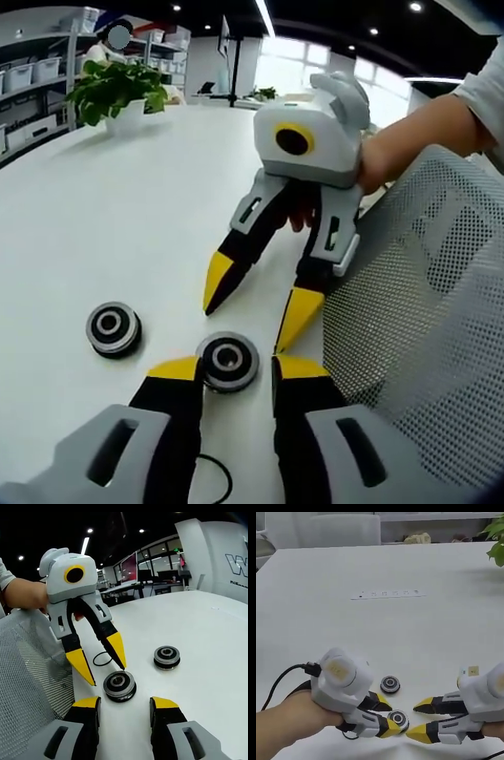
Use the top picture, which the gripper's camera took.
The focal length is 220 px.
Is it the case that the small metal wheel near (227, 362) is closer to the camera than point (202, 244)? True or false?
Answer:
True.
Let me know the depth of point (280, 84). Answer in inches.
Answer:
The z-distance from the camera to point (280, 84) is 157.3 inches.
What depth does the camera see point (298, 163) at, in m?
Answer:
The depth of point (298, 163) is 0.150 metres.
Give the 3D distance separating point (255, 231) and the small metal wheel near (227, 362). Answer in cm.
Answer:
The small metal wheel near (227, 362) lies at a distance from point (255, 231) of about 10.1 centimetres.
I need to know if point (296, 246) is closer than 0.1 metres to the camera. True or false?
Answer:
False.
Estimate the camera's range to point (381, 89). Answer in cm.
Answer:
Point (381, 89) sits 347.1 centimetres from the camera.
